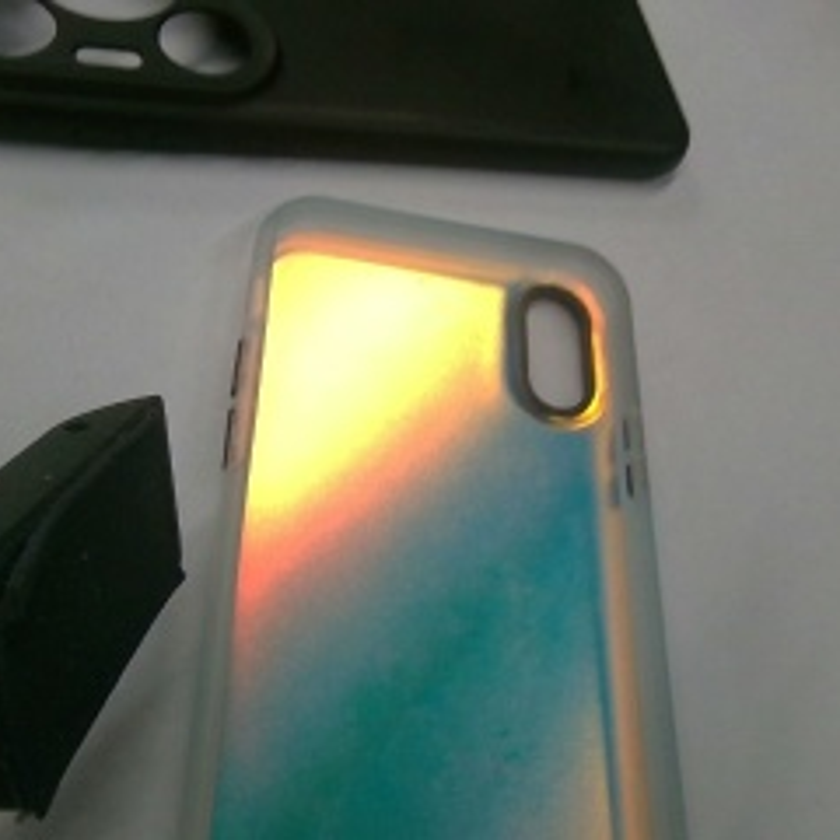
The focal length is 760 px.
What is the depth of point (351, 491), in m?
0.133
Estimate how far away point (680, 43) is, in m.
0.215
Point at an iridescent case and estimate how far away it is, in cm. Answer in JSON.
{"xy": [435, 701], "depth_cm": 12.3}
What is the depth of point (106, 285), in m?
0.135
